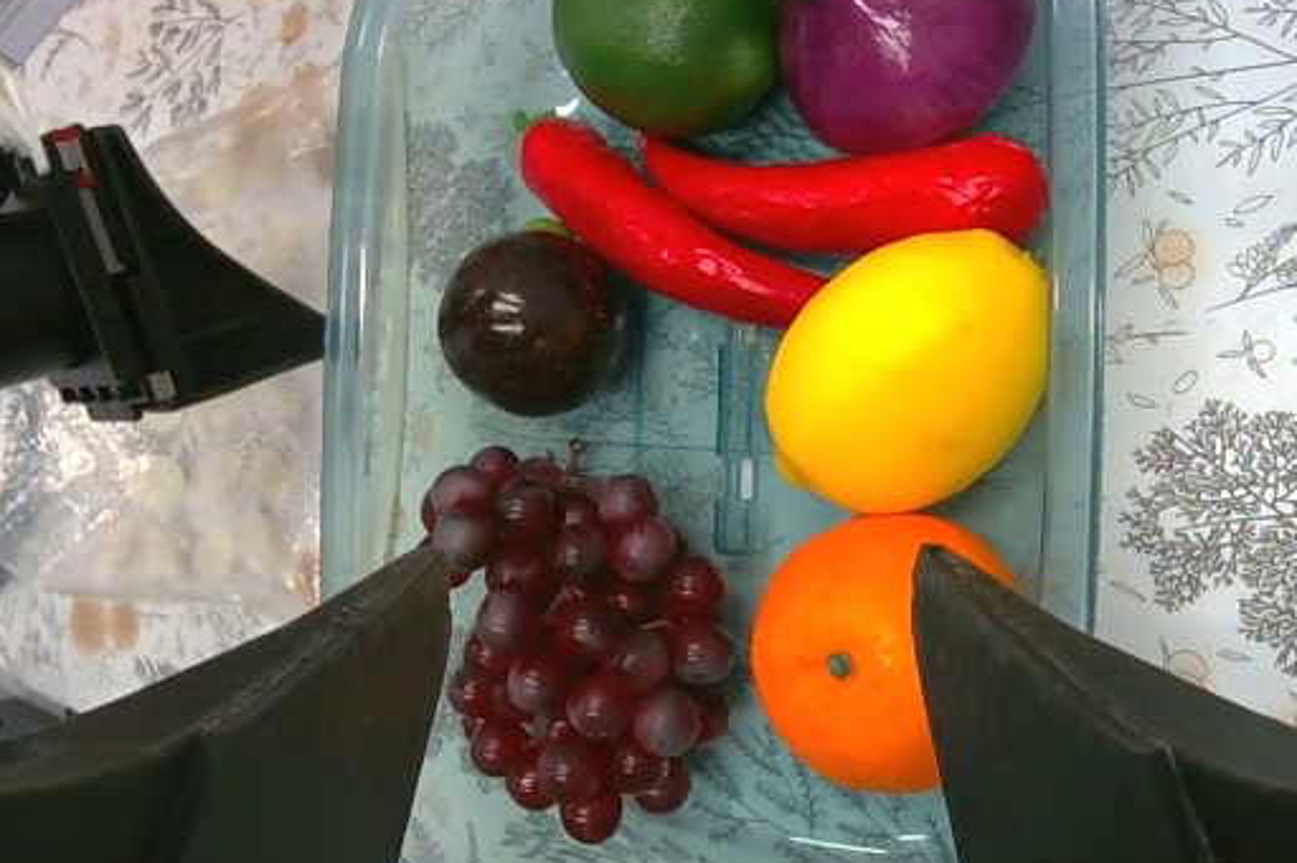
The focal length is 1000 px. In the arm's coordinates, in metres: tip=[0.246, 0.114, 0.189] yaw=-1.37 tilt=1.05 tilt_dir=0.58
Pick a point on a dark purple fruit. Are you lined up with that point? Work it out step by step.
Dark purple fruit: at (531, 305)
Going straight down, the gripper lands at: (1000, 539)
Offset right in the picture ≈ -0.133 m
Offset up in the picture ≈ 0.074 m
Picture right, in the arm's axes = (cos(yaw), sin(yaw)) = (cos(-1.37), sin(-1.37)) = (0.199, -0.980)
Picture up, in the arm's axes = (-sin(yaw), cos(yaw)) = (0.980, 0.199)
Move = offset right × picture right + offset up × picture up = -0.133 × (0.199, -0.980) + 0.074 × (0.980, 0.199) = (0.046, 0.145) m
New position = tip + move = (0.246, 0.114) + (0.046, 0.145) = (0.292, 0.259) m
Distance to move = √(0.046² + 0.145²) = 0.152 m
Lined up (within 0.02 m)? 0.152 ≥ 0.02, so no
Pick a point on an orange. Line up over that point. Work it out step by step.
Orange: at (831, 640)
Going straight down, the gripper lands at: (1000, 539)
Offset right in the picture ≈ -0.024 m
Offset up in the picture ≈ -0.024 m
Picture right, in the arm's axes = (cos(yaw), sin(yaw)) = (cos(-1.37), sin(-1.37)) = (0.199, -0.980)
Picture up, in the arm's axes = (-sin(yaw), cos(yaw)) = (0.980, 0.199)
Move = offset right × picture right + offset up × picture up = -0.024 × (0.199, -0.980) + (-0.024) × (0.980, 0.199) = (-0.028, 0.019) m
New position = tip + move = (0.246, 0.114) + (-0.028, 0.019) = (0.218, 0.133) m
Distance to move = √((-0.028)² + 0.019²) = 0.034 m
Lined up before moving (within 0.02 m)? 0.034 ≥ 0.02, so no
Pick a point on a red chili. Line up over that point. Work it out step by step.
Red chili: at (577, 176)
Going straight down, the gripper lands at: (1000, 539)
Offset right in the picture ≈ -0.127 m
Offset up in the picture ≈ 0.120 m
Picture right, in the arm's axes = (cos(yaw), sin(yaw)) = (cos(-1.37), sin(-1.37)) = (0.199, -0.980)
Picture up, in the arm's axes = (-sin(yaw), cos(yaw)) = (0.980, 0.199)
Move = offset right × picture right + offset up × picture up = -0.127 × (0.199, -0.980) + 0.120 × (0.980, 0.199) = (0.092, 0.148) m
New position = tip + move = (0.246, 0.114) + (0.092, 0.148) = (0.338, 0.262) m
Distance to move = √(0.092² + 0.148²) = 0.174 m
Lined up before moving (within 0.02 m)? 0.174 ≥ 0.02, so no
